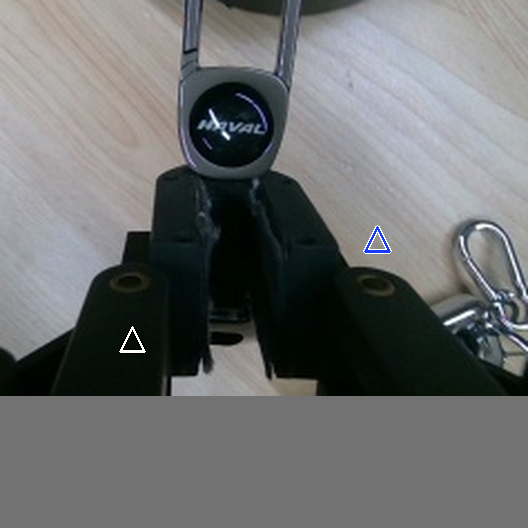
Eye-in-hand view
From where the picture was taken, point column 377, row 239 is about 8.6 in away.
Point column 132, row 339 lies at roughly 2.4 in from the camera.
